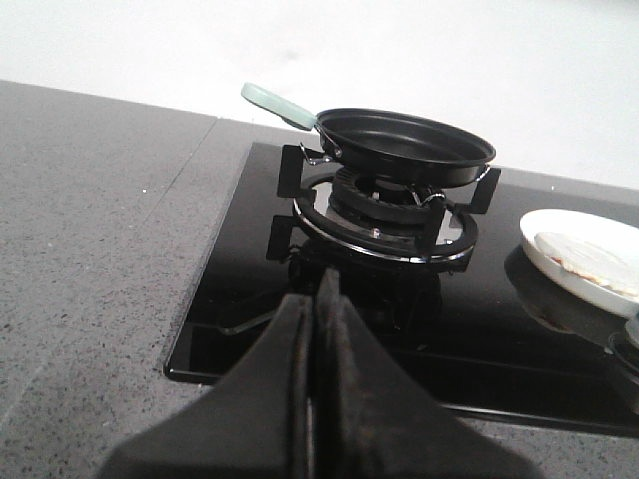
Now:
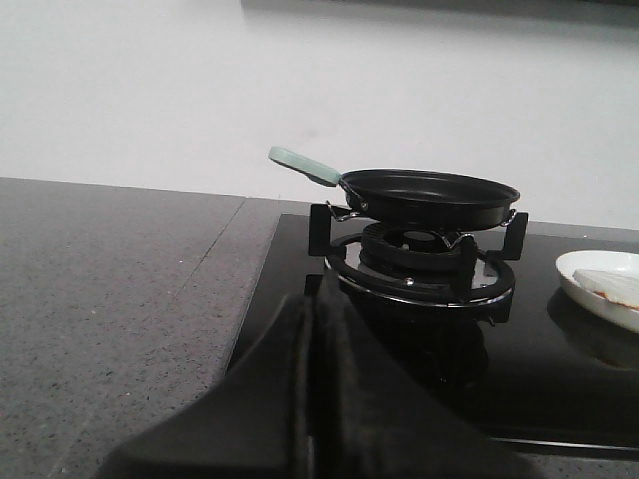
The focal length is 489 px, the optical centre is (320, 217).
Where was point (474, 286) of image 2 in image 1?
[438, 241]
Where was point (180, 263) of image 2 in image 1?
[143, 193]
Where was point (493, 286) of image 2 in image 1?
[456, 242]
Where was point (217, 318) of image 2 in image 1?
[179, 259]
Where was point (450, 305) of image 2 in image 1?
[412, 260]
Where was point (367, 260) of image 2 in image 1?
[336, 205]
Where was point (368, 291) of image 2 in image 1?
[334, 240]
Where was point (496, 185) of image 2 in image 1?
[473, 138]
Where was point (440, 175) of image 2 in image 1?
[419, 120]
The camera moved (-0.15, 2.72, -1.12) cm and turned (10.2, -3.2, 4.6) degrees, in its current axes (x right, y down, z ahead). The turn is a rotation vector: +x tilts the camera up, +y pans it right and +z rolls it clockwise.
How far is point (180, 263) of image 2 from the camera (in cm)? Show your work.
Match in image 1: (143, 193)
Lens distortion: small
Corrected for the turn = (143, 193) rotated by (-10.2, 3.2, -4.6) degrees = (174, 293)
Disparity in y = 293 − 263 = 30 px
Pixels from centre = 293 − 217 = 76 px
Depth = (focal length × move down − pixels from centre × move ahead) ÷ disparity = (489 × 2.72 − 76 × (-1.12)) ÷ 30 = (1330.08 − (-85.12)) ÷ 30 = 1415.2 ÷ 30 = 47.2 cm
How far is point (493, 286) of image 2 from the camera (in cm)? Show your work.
Match in image 1: (456, 242)
Lens distortion: small
Corrected for the turn = (456, 242) rotated by (-10.2, 3.2, -4.6) degrees = (495, 319)
Disparity in y = 319 − 286 = 33 px
Pixels from centre = 319 − 217 = 102 px
Depth = (focal length × move down − pixels from centre × move ahead) ÷ disparity = (489 × 2.72 − 102 × (-1.12)) ÷ 33 = (1330.08 − (-114.24)) ÷ 33 = 1444.32 ÷ 33 = 43.8 cm
